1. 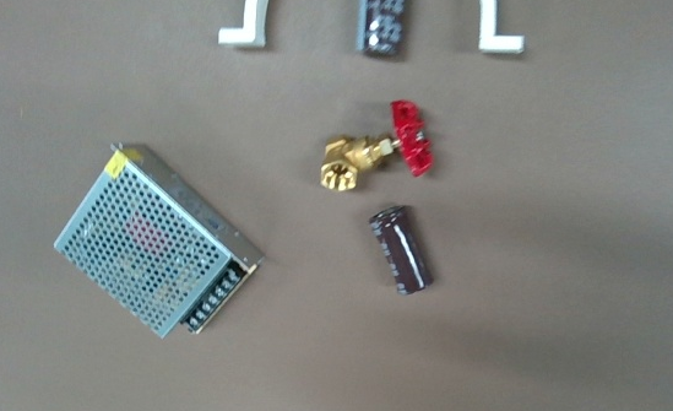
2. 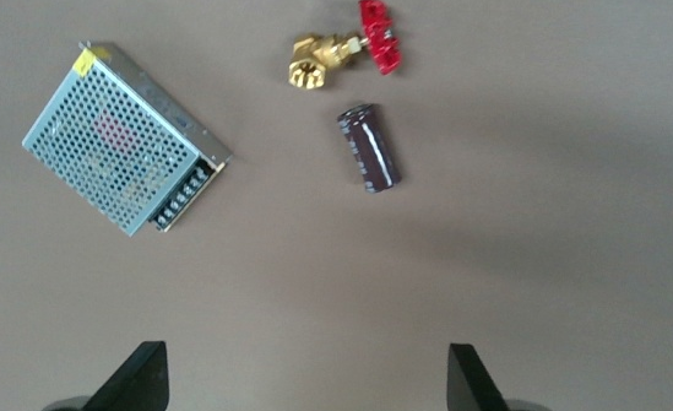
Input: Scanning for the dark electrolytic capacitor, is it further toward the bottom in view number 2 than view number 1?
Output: no
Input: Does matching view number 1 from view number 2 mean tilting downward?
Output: no
